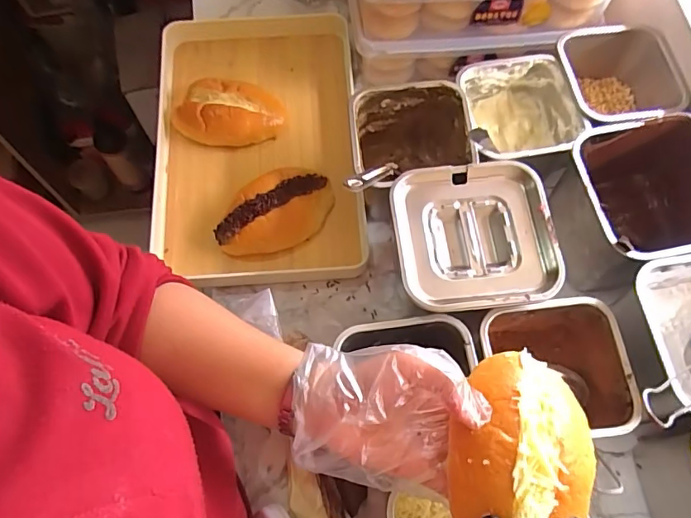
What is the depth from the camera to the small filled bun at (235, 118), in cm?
57.6
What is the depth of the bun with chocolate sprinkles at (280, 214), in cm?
53.1
